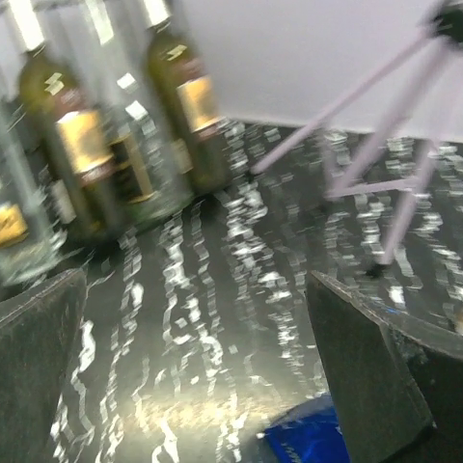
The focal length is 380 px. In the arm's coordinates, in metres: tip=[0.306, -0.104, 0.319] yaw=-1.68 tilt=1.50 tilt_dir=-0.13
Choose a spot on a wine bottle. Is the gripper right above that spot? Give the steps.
Wine bottle: pixel (58, 108)
Spot straight below the gripper: (134, 417)
Error right in the picture ≈ -0.119 m
Error up in the picture ≈ 0.267 m
Picture right, in the arm's axes = (cos(yaw), sin(yaw)) = (cos(-1.68), sin(-1.68)) = (-0.109, -0.994)
Picture up, in the arm's axes = (-sin(yaw), cos(yaw)) = (0.994, -0.109)
Move = error right × picture right + error up × picture up = -0.119 × (-0.109, -0.994) + 0.267 × (0.994, -0.109) = (0.278, 0.089) m
New position = tip + move = (0.306, -0.104) + (0.278, 0.089) = (0.584, -0.015) m
Distance to move = √(0.278² + 0.089²) = 0.292 m
Lined up (within 0.02 m)? 0.292 ≥ 0.02, so no
